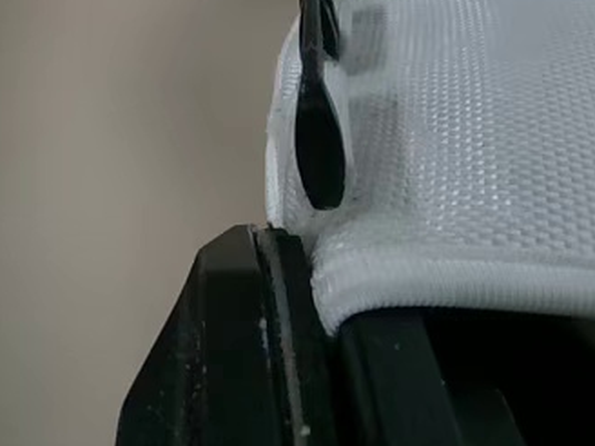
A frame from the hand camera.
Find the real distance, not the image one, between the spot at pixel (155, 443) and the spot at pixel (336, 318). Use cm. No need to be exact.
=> about 2 centimeters
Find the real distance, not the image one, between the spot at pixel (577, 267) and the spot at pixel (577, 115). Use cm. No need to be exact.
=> about 3 centimeters
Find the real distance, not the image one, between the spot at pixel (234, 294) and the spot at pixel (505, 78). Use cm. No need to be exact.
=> about 5 centimeters
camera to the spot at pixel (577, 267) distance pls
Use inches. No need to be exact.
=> about 3 inches
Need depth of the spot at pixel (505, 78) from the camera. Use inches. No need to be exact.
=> about 4 inches
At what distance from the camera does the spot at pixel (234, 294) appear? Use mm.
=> about 65 millimeters
